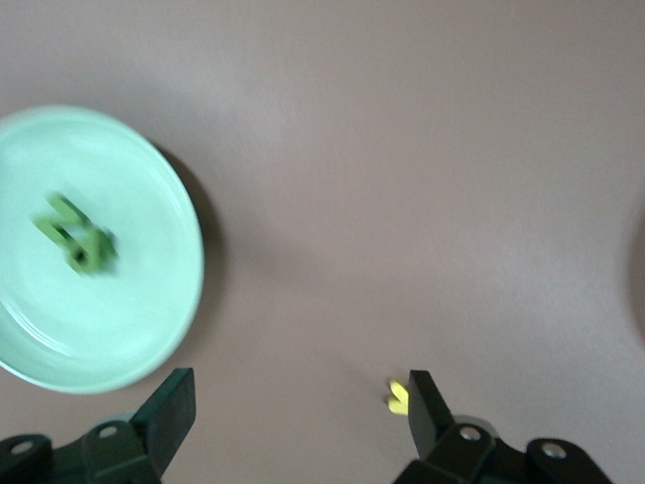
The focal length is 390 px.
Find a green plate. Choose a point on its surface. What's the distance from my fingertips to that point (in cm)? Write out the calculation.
Where the fingertips would meet: pixel (301, 394), depth ≈ 16.4 cm
Green plate: pixel (151, 334), depth ≈ 28.9 cm
Forward = object depth − fingertip depth = 28.9 − 16.4 = 12.5 cm
Right of the fingertips ≈ -11.9 cm
Down from the fingertips ≈ 0.3 cm
Distance = √(forward² + right² + down²) = √(12.5² + (-11.9)² + 0.3²) = 17.3 cm
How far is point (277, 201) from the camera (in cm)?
28.4
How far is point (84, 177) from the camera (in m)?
0.290
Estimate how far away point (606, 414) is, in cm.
27.6
